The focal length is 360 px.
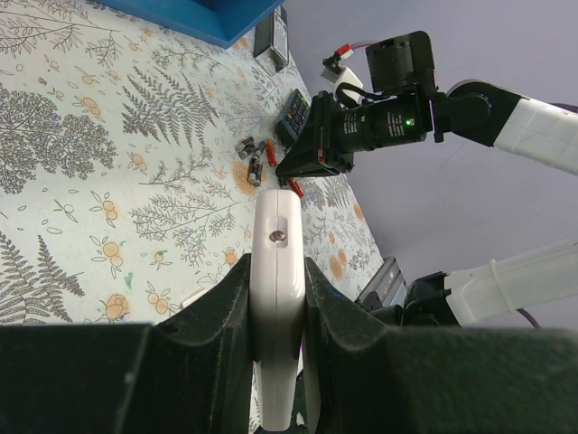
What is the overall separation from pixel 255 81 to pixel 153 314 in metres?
0.43

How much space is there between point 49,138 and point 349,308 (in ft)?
0.89

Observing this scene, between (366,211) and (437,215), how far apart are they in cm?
15.3

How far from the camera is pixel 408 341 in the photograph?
0.108 ft

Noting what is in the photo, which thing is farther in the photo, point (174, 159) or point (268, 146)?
point (268, 146)

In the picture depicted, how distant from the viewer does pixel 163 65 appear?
40.0 cm

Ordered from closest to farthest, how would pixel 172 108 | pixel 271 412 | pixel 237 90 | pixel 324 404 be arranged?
1. pixel 324 404
2. pixel 271 412
3. pixel 172 108
4. pixel 237 90

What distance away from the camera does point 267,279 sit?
10.3 cm

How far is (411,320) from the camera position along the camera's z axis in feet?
1.61

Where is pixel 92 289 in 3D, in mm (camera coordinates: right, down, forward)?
(-133, 49, 247)

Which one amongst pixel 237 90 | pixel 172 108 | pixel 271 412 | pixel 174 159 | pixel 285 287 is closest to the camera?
pixel 285 287

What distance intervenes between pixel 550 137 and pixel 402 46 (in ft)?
0.59

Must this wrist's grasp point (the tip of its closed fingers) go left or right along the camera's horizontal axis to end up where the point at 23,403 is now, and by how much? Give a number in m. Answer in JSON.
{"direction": "left", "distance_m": 0.021}

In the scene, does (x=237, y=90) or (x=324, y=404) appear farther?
(x=237, y=90)

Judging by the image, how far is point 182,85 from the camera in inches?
16.41

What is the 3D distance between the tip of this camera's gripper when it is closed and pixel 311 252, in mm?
376

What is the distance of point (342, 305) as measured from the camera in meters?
0.09

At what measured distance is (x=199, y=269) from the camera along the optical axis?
0.33 m

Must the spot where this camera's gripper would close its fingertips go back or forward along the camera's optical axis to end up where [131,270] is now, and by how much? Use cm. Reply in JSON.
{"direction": "forward", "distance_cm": 12.7}

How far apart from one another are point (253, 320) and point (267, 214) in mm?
40

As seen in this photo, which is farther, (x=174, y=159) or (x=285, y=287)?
(x=174, y=159)

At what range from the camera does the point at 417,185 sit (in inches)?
29.78

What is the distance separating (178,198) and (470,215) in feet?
2.03

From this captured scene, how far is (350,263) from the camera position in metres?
0.62

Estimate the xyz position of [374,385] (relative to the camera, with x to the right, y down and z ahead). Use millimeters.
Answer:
(9, 16, 33)

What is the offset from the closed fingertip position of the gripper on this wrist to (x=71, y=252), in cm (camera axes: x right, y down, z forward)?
(-14.5, 0.5, 9.5)

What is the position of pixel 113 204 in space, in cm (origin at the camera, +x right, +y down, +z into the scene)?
(-13.6, -1.3, 28.5)
